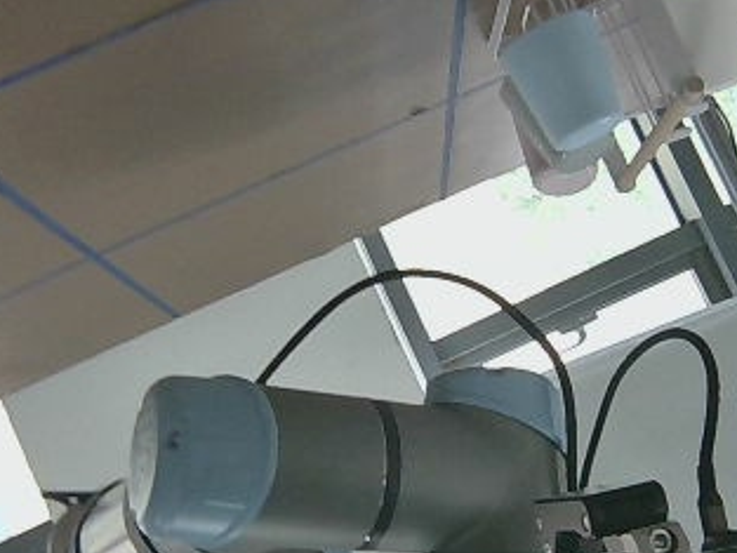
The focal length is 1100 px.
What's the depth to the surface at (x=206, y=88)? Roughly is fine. About 81 cm
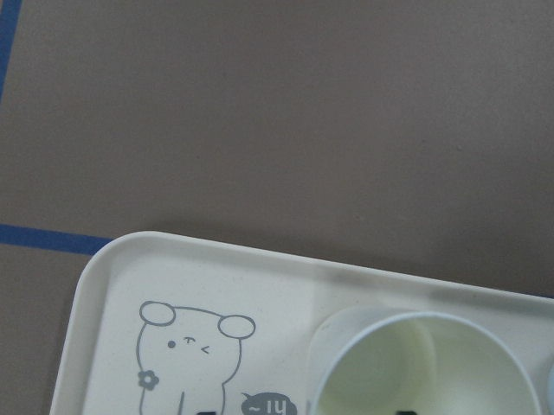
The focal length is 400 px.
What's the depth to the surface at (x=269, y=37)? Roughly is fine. About 23 cm
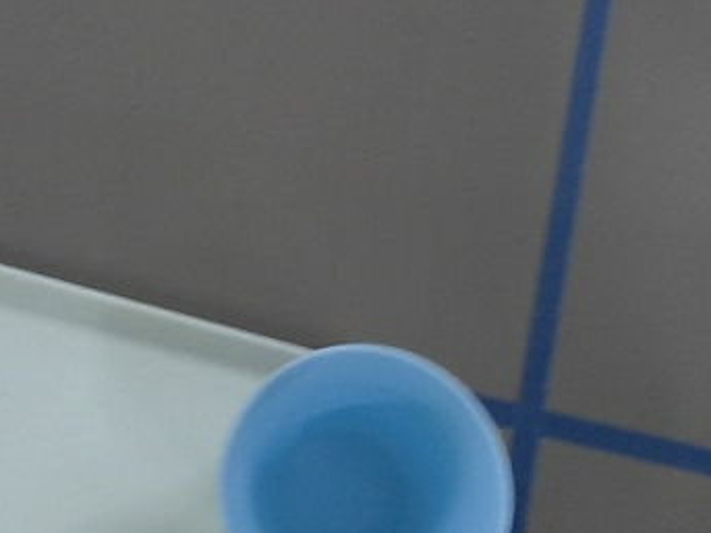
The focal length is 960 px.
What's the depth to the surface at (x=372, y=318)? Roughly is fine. About 31 cm
